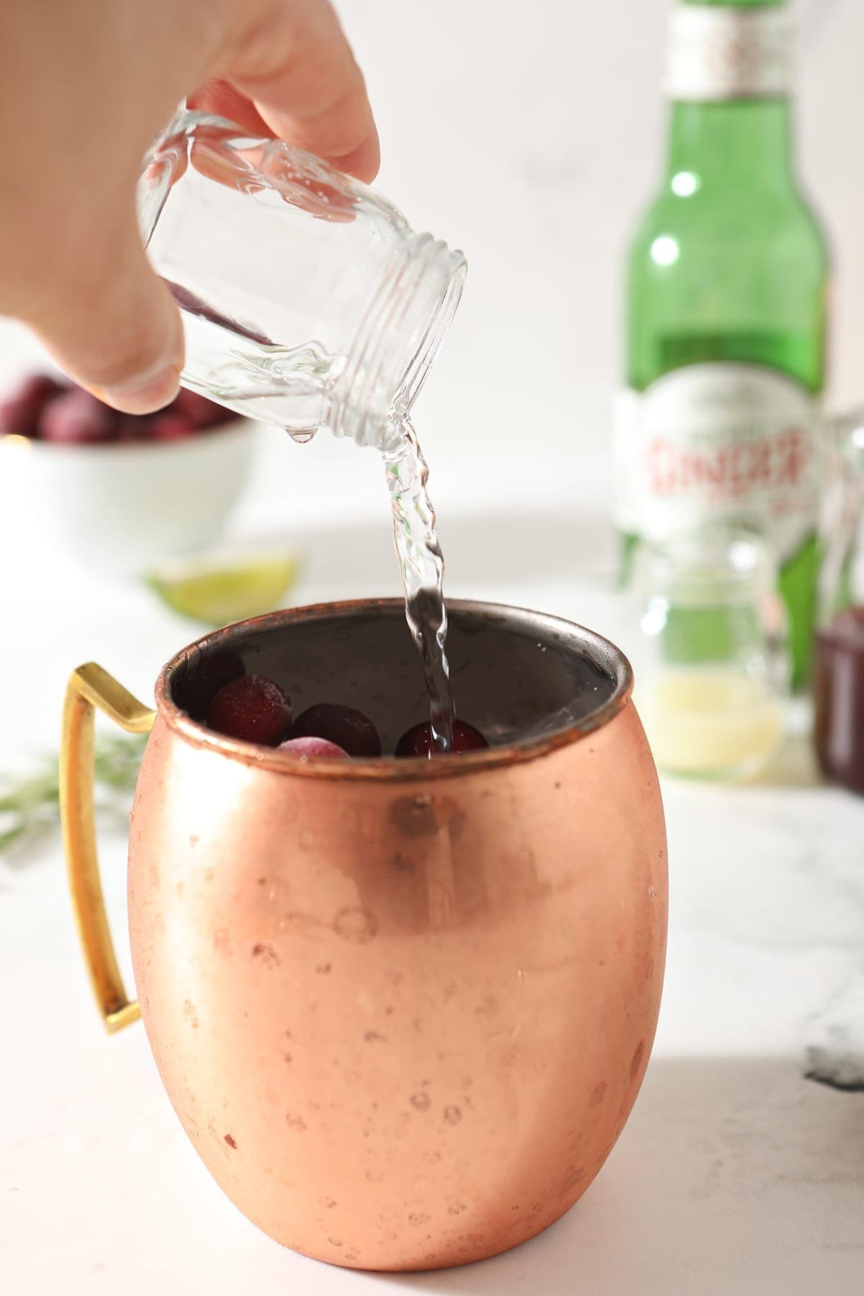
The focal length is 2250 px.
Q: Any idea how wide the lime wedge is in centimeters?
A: 2 centimeters
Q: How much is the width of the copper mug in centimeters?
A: 9 centimeters
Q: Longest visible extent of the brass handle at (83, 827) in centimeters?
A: 7 centimeters
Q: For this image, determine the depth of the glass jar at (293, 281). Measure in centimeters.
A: 40 centimeters
